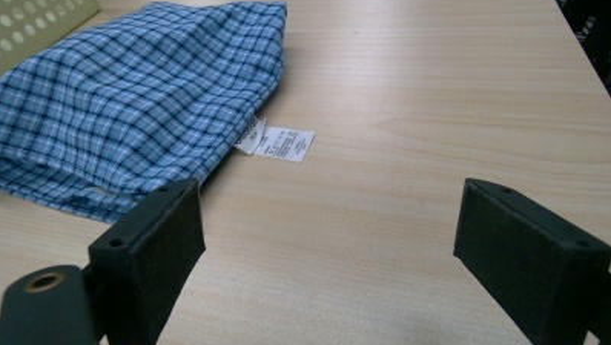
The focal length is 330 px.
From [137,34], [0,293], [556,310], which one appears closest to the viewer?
[556,310]

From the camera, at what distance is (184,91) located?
20.6 centimetres

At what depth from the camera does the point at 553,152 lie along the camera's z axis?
0.567 feet

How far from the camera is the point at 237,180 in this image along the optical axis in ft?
0.605

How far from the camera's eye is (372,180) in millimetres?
174

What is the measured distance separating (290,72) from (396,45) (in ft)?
0.284

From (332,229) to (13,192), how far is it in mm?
192

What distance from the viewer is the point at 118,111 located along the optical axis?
0.587 ft

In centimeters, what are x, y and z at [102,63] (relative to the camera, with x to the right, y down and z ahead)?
(-12.3, -6.6, 19.7)

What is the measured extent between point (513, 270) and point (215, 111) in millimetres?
171

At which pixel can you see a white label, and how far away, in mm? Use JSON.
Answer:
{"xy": [277, 143], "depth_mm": 201}

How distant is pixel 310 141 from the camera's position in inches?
7.80

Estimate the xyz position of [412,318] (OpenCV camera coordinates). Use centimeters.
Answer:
(4.0, 5.5, 12.7)

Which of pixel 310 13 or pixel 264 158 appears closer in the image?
pixel 264 158

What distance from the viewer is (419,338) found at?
0.122 m

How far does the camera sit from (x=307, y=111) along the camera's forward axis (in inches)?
8.62

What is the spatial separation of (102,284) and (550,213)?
95 mm

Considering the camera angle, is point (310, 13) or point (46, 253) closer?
point (46, 253)
